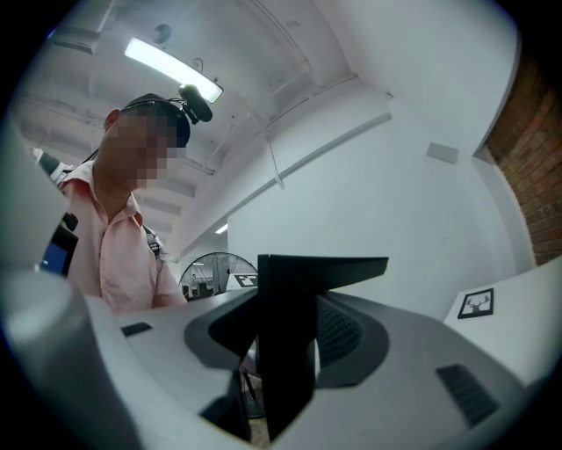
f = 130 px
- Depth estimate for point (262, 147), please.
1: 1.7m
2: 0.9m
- 1
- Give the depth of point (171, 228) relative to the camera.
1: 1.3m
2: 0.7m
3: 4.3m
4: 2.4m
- 3
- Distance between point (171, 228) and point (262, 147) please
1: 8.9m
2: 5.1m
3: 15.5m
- 2
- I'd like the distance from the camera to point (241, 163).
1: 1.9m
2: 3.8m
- 1
